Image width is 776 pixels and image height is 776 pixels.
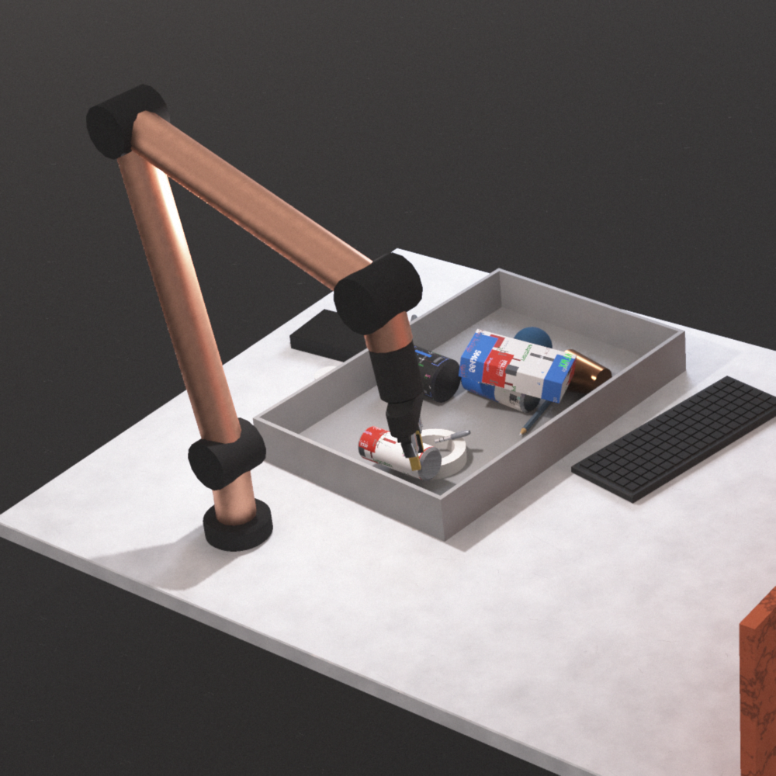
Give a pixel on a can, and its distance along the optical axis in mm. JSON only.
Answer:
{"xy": [392, 455], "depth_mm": 3231}

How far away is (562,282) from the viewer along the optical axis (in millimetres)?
5080

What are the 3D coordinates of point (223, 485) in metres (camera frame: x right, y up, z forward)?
(-0.240, -0.142, 3.092)

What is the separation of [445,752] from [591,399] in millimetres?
737

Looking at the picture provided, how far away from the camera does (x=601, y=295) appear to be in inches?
197.23

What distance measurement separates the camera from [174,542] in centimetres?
319.4

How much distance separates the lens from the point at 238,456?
3.093 meters

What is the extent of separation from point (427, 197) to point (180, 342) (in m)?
2.593

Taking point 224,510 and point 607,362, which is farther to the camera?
point 607,362

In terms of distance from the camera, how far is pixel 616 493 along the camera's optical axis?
3.189 metres

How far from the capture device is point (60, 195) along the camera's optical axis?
18.955 ft

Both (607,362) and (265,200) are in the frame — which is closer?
(265,200)

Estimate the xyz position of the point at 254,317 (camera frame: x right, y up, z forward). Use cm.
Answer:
(-31.9, 16.8, 507.4)

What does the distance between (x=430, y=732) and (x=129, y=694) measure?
57.4cm

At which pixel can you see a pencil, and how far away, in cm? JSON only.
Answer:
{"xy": [535, 417], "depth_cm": 338.4}

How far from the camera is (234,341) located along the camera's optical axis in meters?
4.981

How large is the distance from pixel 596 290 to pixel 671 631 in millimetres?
2210

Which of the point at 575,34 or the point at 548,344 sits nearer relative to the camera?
the point at 548,344

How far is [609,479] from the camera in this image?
126.13 inches
